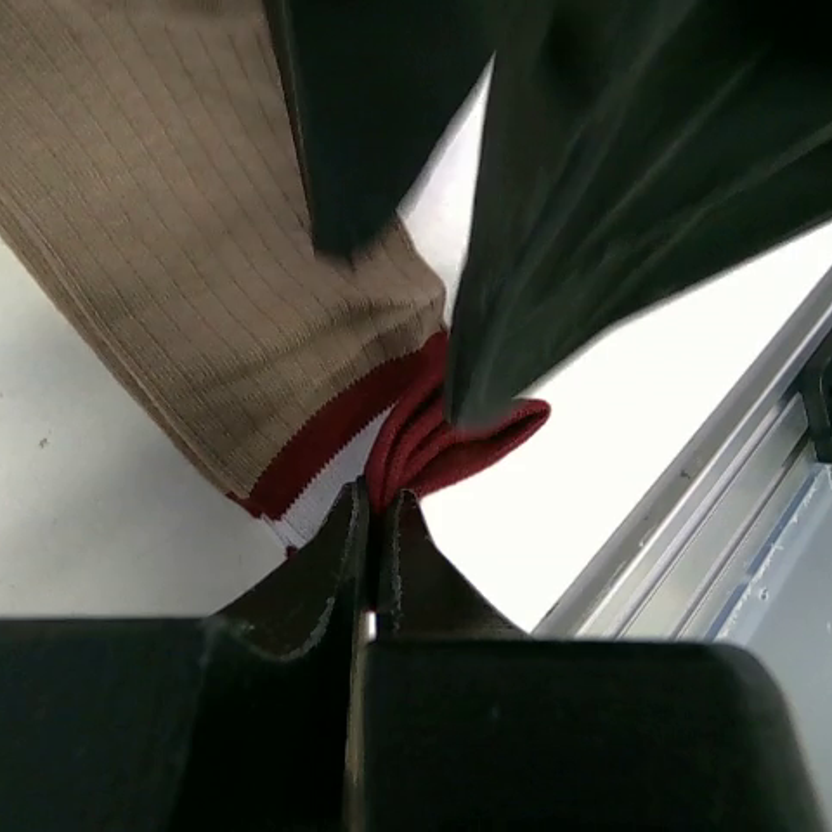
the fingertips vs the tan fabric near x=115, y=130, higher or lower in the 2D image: Lower.
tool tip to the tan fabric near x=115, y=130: 96 millimeters.
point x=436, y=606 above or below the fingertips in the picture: Below.
